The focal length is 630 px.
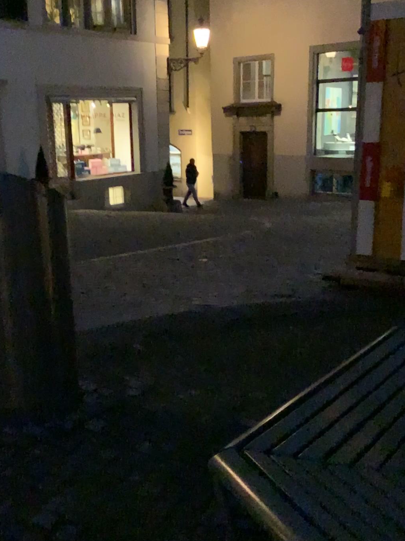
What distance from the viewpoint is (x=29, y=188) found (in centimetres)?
265

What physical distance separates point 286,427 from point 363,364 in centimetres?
66

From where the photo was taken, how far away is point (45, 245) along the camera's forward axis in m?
2.73

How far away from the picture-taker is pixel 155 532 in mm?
2107

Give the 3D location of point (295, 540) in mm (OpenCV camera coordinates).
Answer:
(207, 604, 1441)

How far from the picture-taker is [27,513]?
7.28 feet

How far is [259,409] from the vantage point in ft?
10.1

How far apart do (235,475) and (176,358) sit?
6.91 ft

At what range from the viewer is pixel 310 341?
407 centimetres

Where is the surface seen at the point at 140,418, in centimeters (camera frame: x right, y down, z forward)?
(-29, 70, 299)

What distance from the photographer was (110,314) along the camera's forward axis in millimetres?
4670

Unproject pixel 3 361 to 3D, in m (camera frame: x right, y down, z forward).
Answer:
(-0.90, 0.41, 2.84)

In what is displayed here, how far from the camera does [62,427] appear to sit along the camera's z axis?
9.36 feet

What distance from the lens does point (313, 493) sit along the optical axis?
1.64 meters
